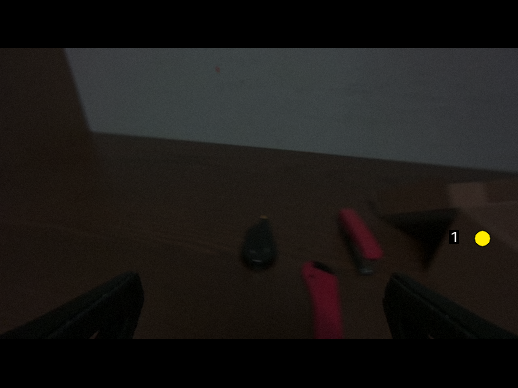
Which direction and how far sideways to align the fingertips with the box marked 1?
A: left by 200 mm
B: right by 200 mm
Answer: B
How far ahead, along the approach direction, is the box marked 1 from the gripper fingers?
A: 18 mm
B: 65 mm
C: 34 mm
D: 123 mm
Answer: D
